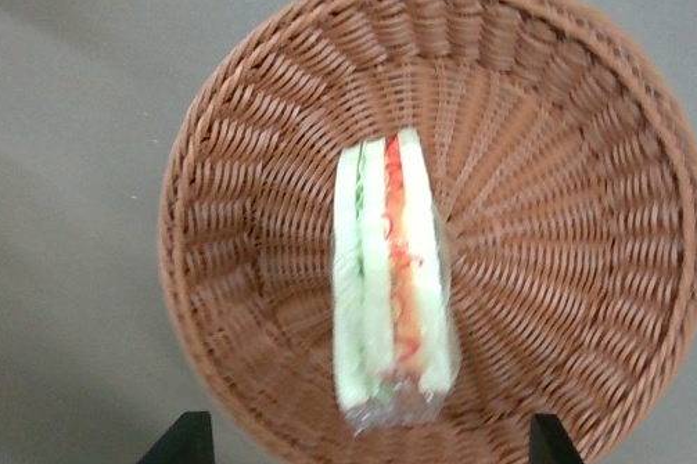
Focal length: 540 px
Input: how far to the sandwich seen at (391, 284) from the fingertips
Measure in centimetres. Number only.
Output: 7.2
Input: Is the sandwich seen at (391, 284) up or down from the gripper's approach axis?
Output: up
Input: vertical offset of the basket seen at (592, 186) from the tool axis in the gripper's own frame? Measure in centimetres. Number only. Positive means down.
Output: -6.3
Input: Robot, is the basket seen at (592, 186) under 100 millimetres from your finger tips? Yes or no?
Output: No
